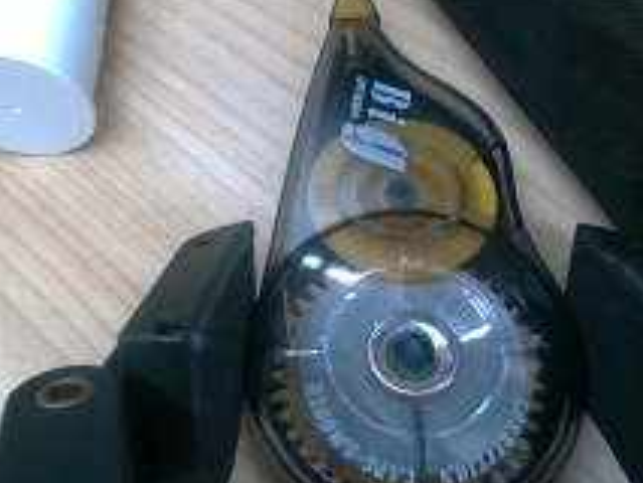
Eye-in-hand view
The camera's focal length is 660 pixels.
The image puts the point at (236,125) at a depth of 12.9 cm.
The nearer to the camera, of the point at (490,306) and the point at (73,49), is the point at (490,306).
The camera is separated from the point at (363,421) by 8.1 cm.
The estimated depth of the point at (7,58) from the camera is 10.8 cm.
